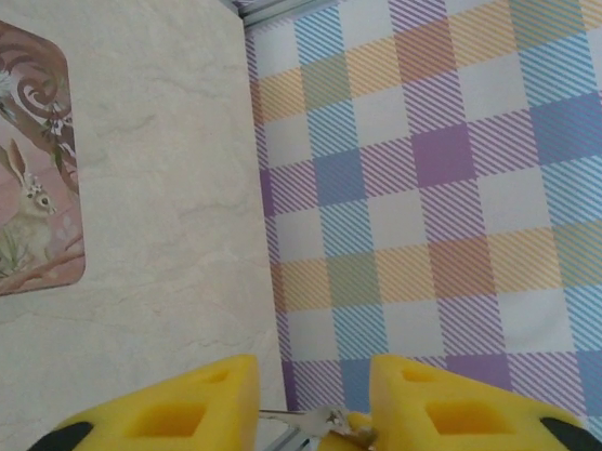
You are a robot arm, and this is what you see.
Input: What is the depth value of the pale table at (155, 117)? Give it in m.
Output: Approx. 0.519 m
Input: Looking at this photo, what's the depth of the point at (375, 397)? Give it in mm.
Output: Approx. 87 mm
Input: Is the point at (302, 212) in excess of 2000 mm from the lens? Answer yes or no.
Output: No
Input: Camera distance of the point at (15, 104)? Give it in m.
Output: Approx. 0.278 m
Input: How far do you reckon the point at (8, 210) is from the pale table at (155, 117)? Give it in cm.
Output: Approx. 28.2 cm
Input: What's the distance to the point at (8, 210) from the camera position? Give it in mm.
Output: Approx. 265 mm
